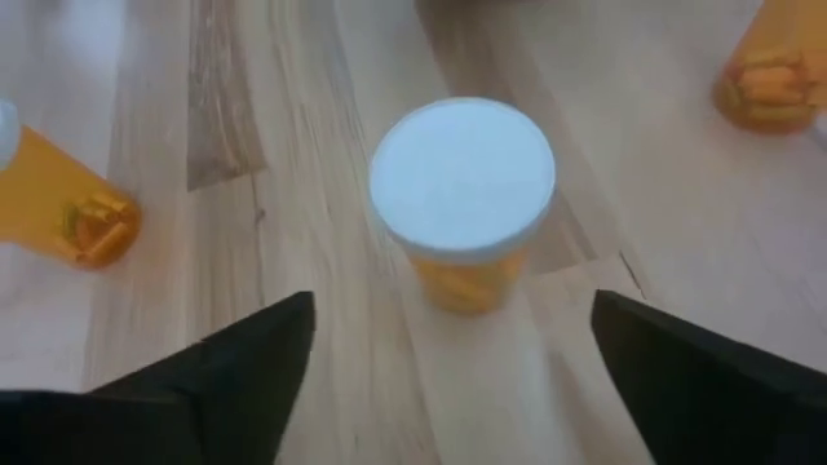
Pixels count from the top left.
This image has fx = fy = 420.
How far do the arm's fingertips sit from the pill bottle @ 70,217 in inches? Answer in a sentence. -> The gap between the jaw tips and the pill bottle @ 70,217 is about 6.3 inches.
the depth at the white cap @ 463,159 in inches? Answer in a sentence. -> The distance between the lens and the white cap @ 463,159 is 4.2 inches.
